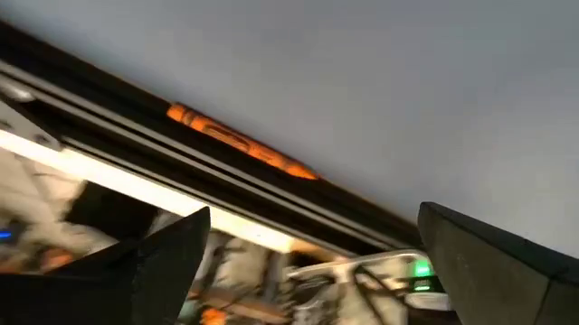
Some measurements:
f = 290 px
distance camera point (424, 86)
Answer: That's 116 mm.
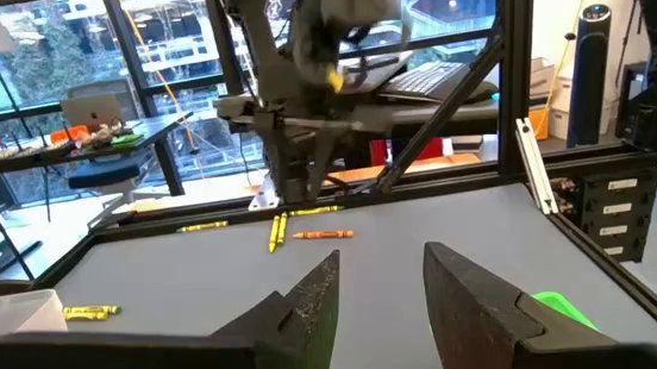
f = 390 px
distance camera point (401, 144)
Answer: That's 926 mm.
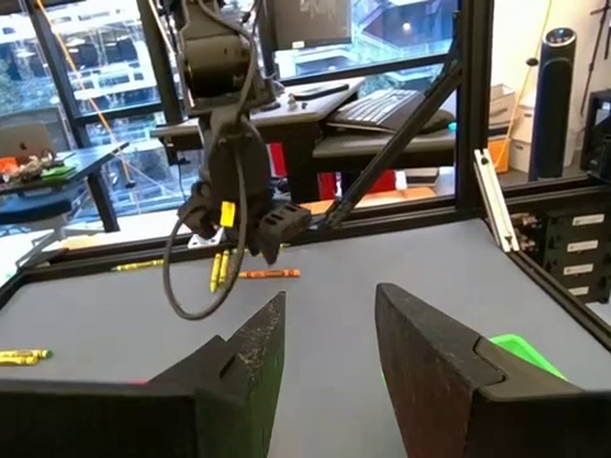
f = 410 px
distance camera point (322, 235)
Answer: That's 643 mm.
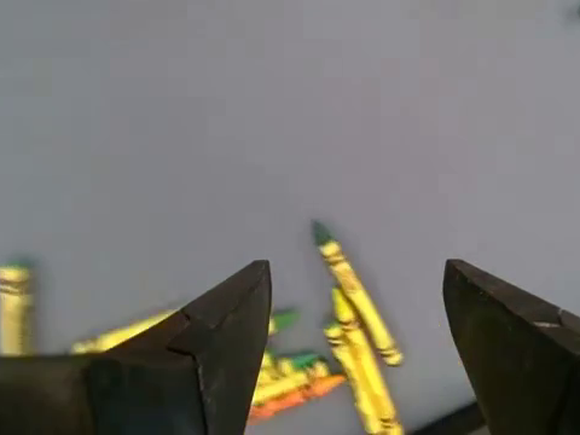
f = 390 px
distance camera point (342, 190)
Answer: That's 196 mm.
